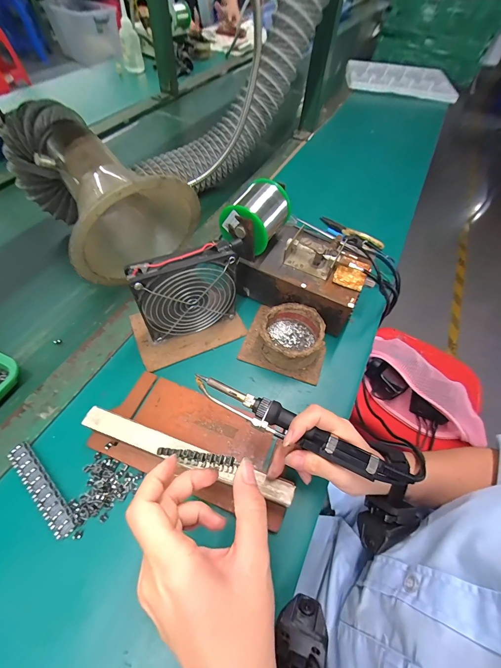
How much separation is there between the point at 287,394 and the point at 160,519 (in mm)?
222

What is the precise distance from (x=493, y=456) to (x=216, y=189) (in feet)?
2.153

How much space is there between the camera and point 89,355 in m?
0.374

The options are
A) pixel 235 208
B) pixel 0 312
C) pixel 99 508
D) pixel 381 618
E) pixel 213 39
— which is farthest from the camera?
pixel 213 39

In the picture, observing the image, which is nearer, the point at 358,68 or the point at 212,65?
the point at 212,65

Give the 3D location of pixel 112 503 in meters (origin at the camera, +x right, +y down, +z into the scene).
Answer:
(-0.137, 0.168, 0.282)

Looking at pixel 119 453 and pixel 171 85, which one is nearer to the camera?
pixel 119 453

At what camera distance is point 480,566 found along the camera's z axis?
195 millimetres

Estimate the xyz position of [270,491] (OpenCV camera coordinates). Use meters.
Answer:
(0.018, 0.145, 0.262)

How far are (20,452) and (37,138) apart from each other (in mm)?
392

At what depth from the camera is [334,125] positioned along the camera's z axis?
0.622m

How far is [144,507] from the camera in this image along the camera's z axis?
16.3 cm

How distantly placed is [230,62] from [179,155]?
0.817 metres

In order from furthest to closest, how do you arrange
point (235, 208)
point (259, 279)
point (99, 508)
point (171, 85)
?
point (171, 85) → point (259, 279) → point (235, 208) → point (99, 508)

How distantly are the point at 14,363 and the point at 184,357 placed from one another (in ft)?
0.676

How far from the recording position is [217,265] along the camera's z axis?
32.4cm

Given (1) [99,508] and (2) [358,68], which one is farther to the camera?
(2) [358,68]

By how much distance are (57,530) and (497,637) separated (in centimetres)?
34.0

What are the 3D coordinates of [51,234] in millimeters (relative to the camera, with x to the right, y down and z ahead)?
(-384, -191, 550)

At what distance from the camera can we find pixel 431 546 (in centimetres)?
23.3

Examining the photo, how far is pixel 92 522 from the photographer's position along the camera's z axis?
27.3 centimetres

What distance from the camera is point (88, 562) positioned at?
10.14 inches

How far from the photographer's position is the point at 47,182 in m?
0.436
